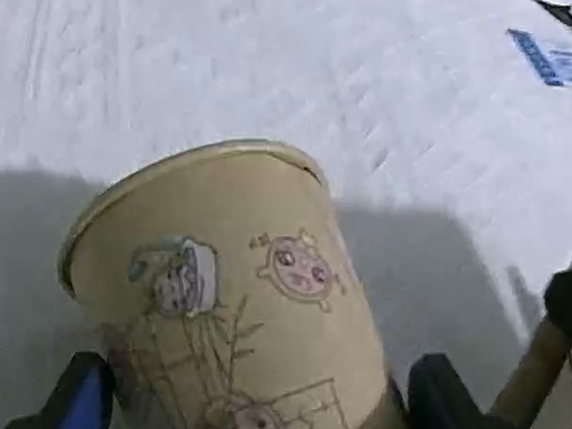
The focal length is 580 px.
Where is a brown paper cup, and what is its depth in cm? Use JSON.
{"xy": [218, 283], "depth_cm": 10.8}
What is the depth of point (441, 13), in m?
0.360
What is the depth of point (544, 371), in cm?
113.4
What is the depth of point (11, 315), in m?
0.156
